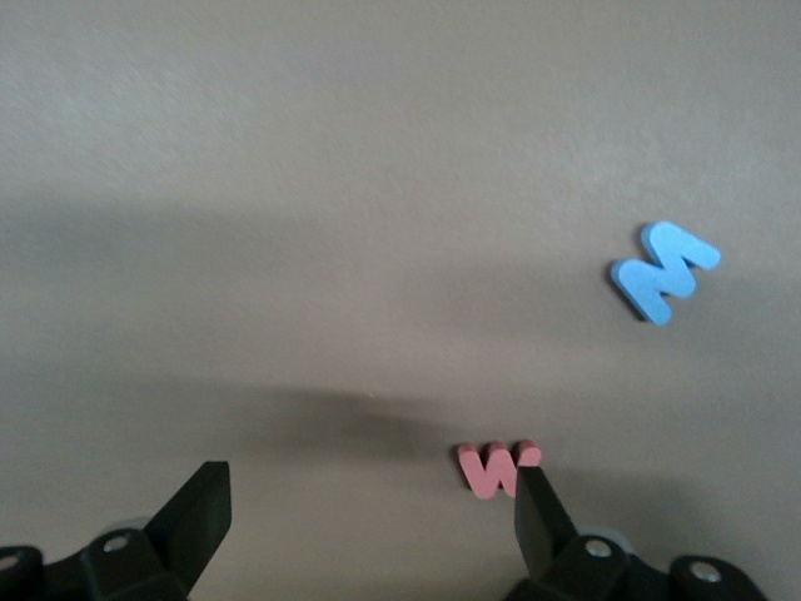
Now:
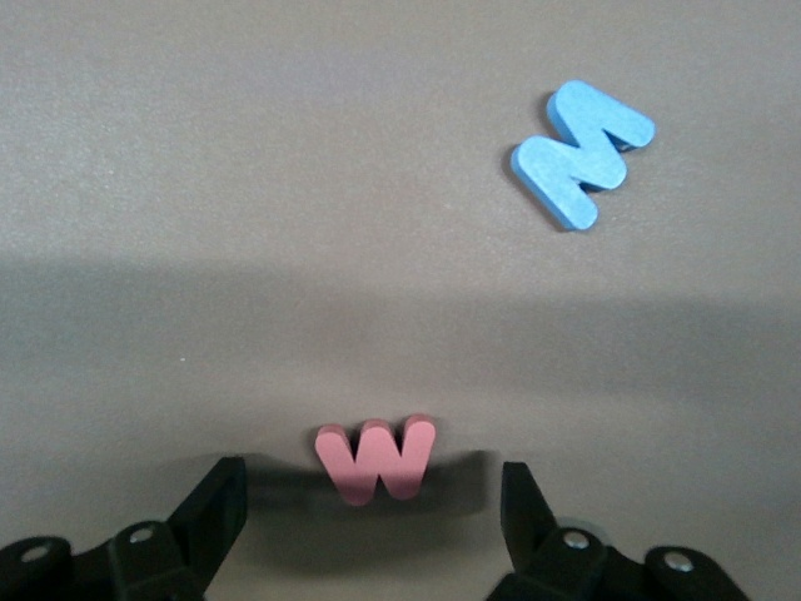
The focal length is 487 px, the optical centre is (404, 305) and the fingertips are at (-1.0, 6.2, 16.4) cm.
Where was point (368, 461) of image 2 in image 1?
[494, 471]
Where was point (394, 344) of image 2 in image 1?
[515, 392]
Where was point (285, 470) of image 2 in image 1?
[433, 470]
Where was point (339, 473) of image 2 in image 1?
[473, 477]
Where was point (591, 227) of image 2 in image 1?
[665, 323]
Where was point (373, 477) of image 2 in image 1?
[496, 481]
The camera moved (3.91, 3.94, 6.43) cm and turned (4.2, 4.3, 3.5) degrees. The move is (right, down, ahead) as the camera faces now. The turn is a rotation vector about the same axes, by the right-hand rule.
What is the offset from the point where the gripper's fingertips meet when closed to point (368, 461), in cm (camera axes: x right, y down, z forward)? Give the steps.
In image 1: (494, 471)
Lens distortion: small
Without the rotation = (494, 471) rotated by (-4.2, -4.3, -3.5) degrees = (470, 505)
Parallax in x = 470 - 368 = 102 px
Pixels from centre = 470 - 404 = 66 px
Depth = (focal length * move right - pixels from centre * move ahead) / parallax = (487 * 3.91 - 66 * 6.43) / 102 = (1904.17 - 424.38) / 102 = 1479.79 / 102 = 14.5 cm
Right of the camera = (x - centre x) * depth / focal length = (368 - 404) * 14.5 / 487 = -1.1 cm
Down from the camera = (y - centre y) * depth / focal length = (461 - 305) * 14.5 / 487 = 4.6 cm
From the fingertips = (right, down, depth) - fingertips = (-1.1, 4.6, 14.5) - (-1.0, 6.2, 16.4) = (-0.1, -1.6, -1.9) cm
Between the fingers? maybe
